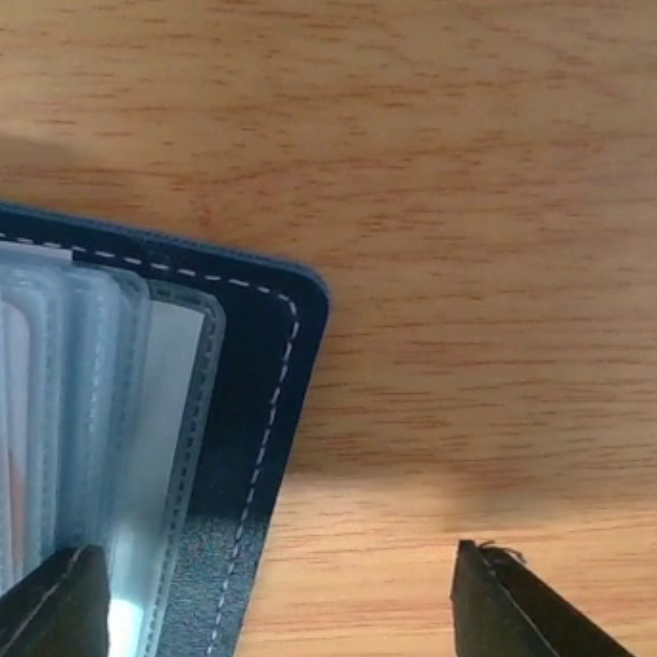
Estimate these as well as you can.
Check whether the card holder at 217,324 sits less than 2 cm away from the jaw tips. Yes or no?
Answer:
no
